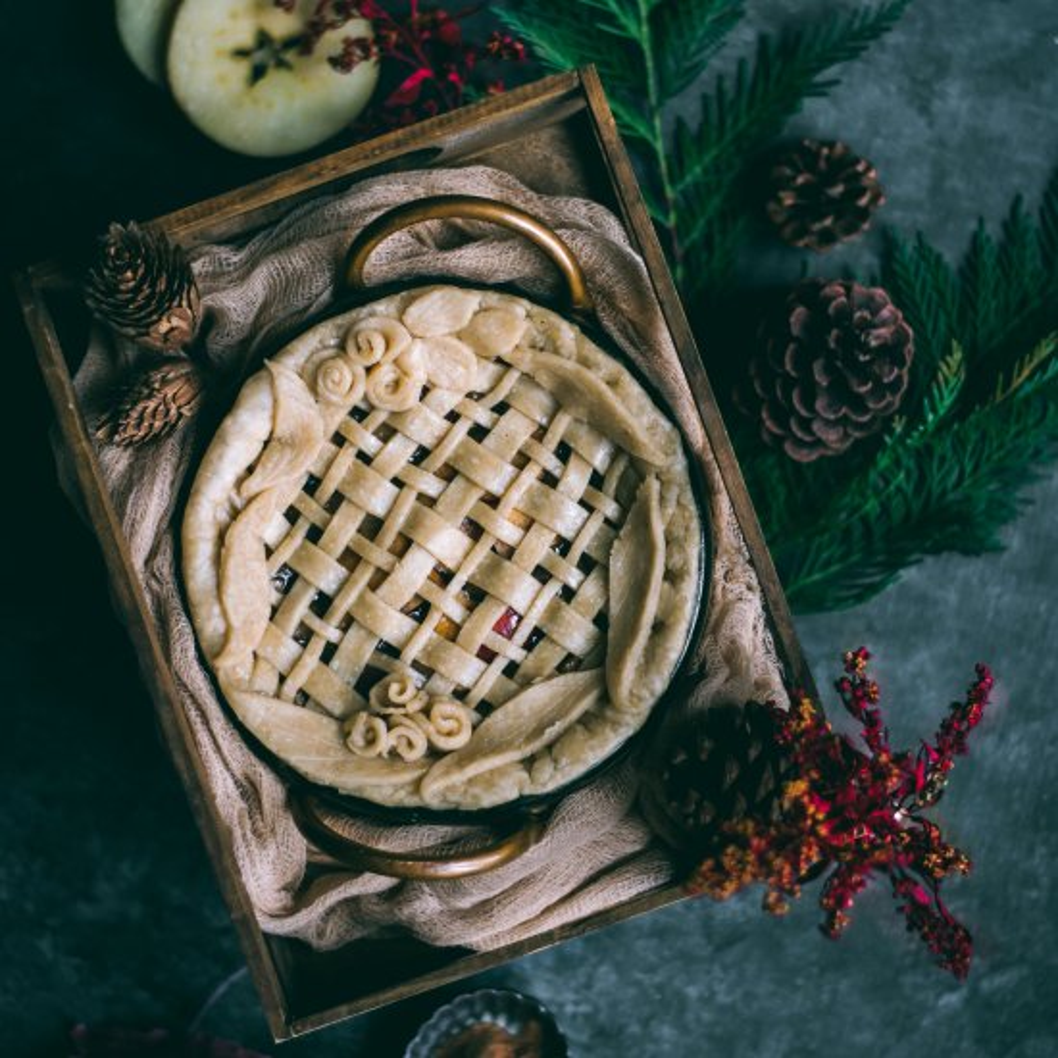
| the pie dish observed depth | 72.8 centimetres. |
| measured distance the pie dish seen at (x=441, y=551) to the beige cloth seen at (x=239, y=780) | 12.3 centimetres. |
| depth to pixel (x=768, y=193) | 83.5 centimetres. |
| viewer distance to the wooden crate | 73.7 centimetres. |
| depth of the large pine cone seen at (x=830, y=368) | 79.3 centimetres. |
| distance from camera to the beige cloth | 73.5 centimetres. |
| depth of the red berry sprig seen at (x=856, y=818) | 67.6 centimetres. |
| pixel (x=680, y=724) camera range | 73.8 centimetres. |
